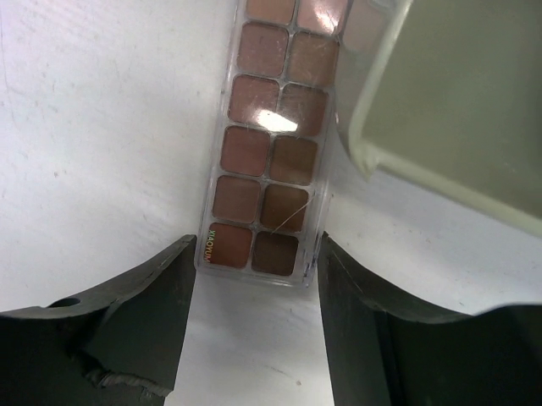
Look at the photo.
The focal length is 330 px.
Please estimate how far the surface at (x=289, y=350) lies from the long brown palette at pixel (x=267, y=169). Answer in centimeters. Approximately 9.2 cm
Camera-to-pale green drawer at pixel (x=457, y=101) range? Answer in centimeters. Approximately 15.1 cm
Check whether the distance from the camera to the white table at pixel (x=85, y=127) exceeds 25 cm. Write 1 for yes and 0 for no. 0
